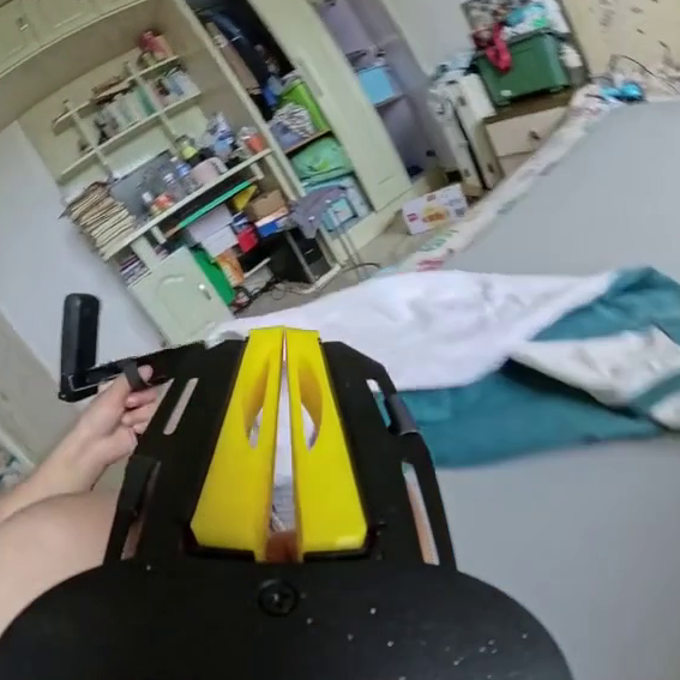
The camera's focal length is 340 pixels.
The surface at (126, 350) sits 2.25 m from the camera.
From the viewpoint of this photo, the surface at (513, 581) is 0.16 m away.
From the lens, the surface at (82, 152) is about 1.76 m away.
